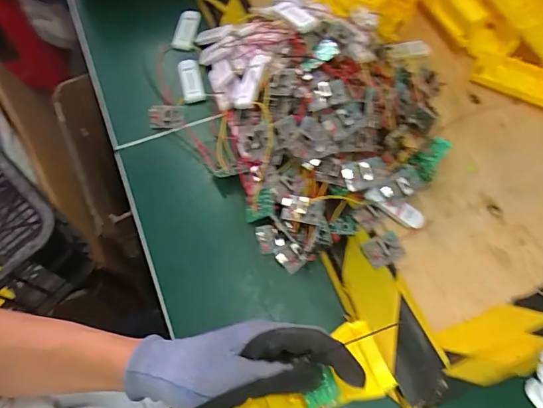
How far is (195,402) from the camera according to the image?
0.919ft

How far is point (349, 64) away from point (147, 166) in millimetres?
230

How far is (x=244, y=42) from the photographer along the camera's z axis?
0.45 metres

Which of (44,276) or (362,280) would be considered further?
(44,276)

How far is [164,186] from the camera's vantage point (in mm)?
432

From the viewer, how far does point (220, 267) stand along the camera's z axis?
15.79 inches

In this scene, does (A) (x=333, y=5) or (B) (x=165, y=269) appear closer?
(B) (x=165, y=269)

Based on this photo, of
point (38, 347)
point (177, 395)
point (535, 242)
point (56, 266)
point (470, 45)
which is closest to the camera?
point (177, 395)

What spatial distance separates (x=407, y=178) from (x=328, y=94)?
10.5 centimetres

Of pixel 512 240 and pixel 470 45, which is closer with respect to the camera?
pixel 512 240

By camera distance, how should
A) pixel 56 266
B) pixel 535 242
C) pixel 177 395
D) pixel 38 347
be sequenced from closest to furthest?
pixel 177 395 < pixel 38 347 < pixel 535 242 < pixel 56 266

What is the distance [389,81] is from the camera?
425 mm

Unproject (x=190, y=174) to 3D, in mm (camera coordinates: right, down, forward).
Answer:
(-84, -31, 438)

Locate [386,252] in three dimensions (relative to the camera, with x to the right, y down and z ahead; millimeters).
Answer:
(103, 43, 375)

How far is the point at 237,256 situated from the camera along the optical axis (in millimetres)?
403

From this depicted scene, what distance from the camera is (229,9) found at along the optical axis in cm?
50.2

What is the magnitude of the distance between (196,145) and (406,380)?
298 mm

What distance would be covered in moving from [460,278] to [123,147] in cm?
35.5

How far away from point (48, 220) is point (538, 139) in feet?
1.84

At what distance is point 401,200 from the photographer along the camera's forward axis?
39.0 cm

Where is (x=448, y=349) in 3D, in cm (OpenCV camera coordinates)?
(14.9, 12.2, 35.1)

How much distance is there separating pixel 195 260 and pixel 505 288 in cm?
28.4

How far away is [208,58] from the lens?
1.568ft
